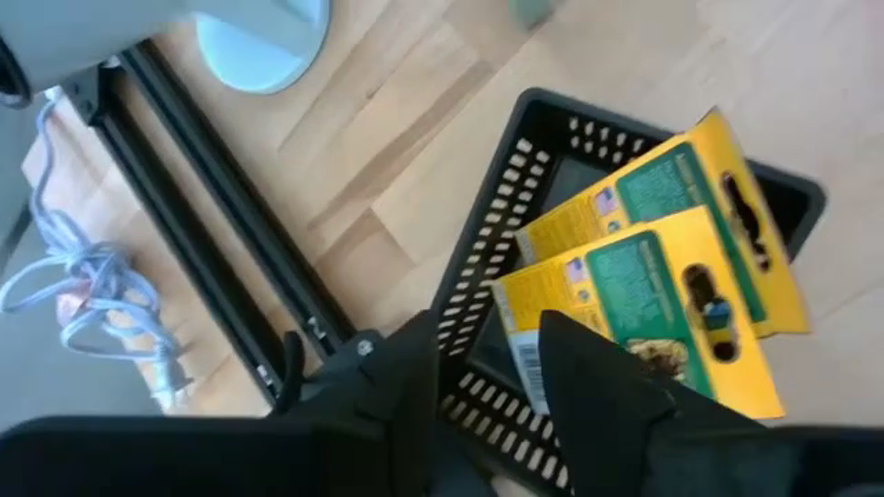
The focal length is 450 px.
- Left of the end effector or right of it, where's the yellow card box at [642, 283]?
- I'm going with right.
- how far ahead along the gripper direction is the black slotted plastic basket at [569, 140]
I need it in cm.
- The black slotted plastic basket at [569, 140] is 10.5 cm ahead.
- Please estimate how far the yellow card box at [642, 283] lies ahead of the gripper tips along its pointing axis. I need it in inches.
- It's 2.2 in.
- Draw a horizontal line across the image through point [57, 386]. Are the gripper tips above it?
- Yes.
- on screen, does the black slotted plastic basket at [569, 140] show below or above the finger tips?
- The black slotted plastic basket at [569, 140] appears above the finger tips in the image.
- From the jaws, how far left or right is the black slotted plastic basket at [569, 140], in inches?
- I'd say 1.7 in right.
